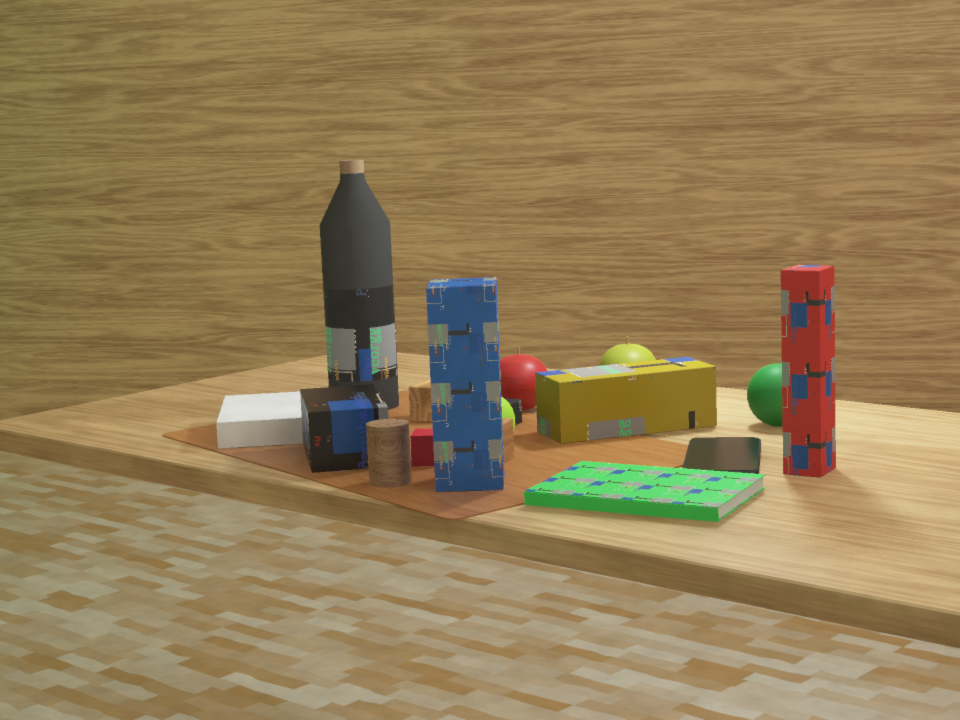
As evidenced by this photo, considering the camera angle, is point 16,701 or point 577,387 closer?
point 577,387

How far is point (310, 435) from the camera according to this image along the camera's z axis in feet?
6.004

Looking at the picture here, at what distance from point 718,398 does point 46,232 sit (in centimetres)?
374.3

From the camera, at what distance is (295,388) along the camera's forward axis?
7.715 feet

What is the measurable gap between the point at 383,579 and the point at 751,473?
87.57 inches

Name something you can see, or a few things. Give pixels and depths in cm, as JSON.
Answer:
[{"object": "phone", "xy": [724, 454], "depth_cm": 181.2}, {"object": "box", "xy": [625, 399], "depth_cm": 194.4}]

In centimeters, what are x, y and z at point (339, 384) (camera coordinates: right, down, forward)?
(-17.5, 3.1, 215.6)

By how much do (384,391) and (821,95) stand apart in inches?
118.38

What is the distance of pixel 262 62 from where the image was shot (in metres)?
5.217

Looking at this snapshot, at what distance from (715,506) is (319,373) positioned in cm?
99.9

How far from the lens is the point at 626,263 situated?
506.4 centimetres

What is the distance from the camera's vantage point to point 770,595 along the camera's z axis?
4.618 ft

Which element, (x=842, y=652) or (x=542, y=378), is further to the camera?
(x=842, y=652)

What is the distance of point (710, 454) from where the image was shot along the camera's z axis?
5.955 feet

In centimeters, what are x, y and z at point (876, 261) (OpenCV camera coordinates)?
(112.2, -27.9, 489.7)

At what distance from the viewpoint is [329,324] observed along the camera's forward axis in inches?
84.78

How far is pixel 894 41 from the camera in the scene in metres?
4.784

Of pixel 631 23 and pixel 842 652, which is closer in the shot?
pixel 842 652
